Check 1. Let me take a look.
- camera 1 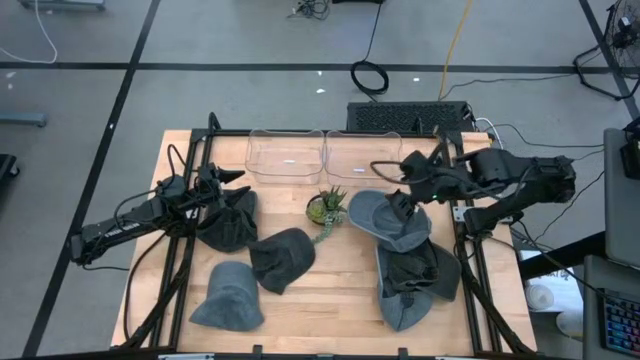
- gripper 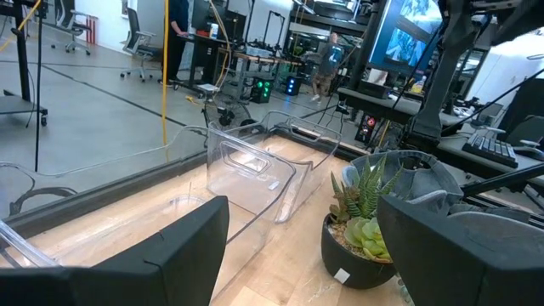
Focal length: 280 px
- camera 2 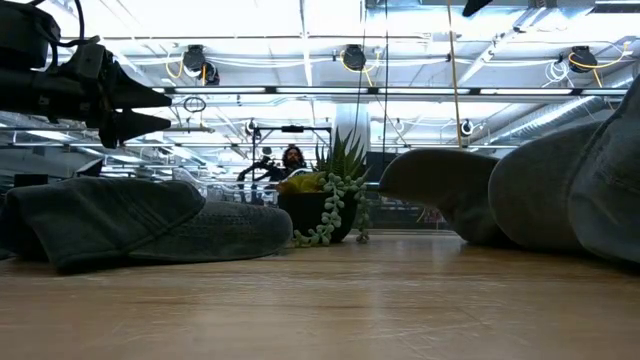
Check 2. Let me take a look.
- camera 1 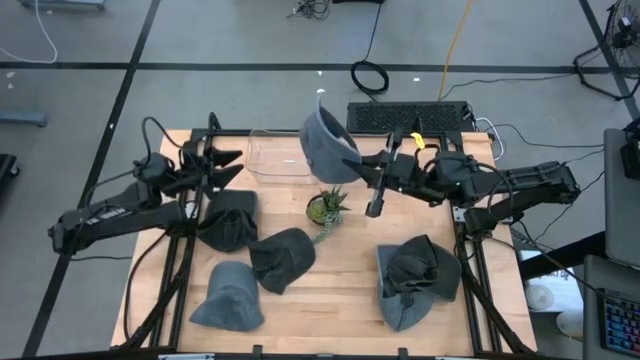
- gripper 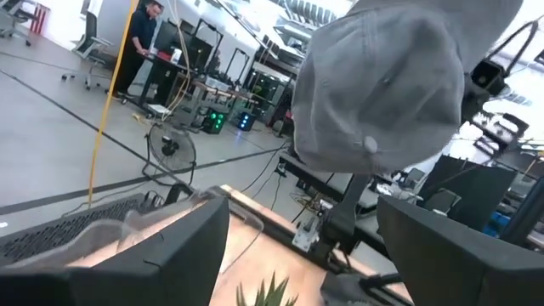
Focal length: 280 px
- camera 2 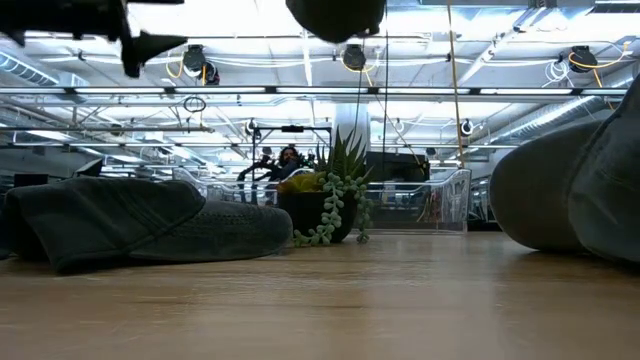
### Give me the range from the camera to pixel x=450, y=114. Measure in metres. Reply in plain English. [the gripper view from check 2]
From the lens, pixel x=450, y=114 is about 0.25 m away.

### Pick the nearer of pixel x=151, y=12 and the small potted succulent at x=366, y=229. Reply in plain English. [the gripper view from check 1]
Of the two, pixel x=151, y=12 and the small potted succulent at x=366, y=229, the one nearest the camera is the small potted succulent at x=366, y=229.

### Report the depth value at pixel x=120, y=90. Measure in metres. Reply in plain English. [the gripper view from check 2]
The camera sees pixel x=120, y=90 at a depth of 4.61 m.

